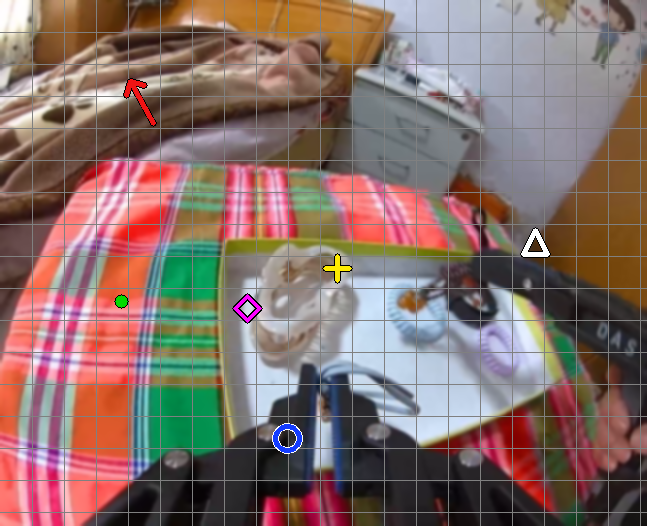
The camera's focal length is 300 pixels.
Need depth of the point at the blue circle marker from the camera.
~74 mm.

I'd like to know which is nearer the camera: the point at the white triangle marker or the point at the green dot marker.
The point at the green dot marker.

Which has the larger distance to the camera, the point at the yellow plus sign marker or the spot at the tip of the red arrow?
The spot at the tip of the red arrow.

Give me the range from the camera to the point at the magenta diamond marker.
~202 mm.

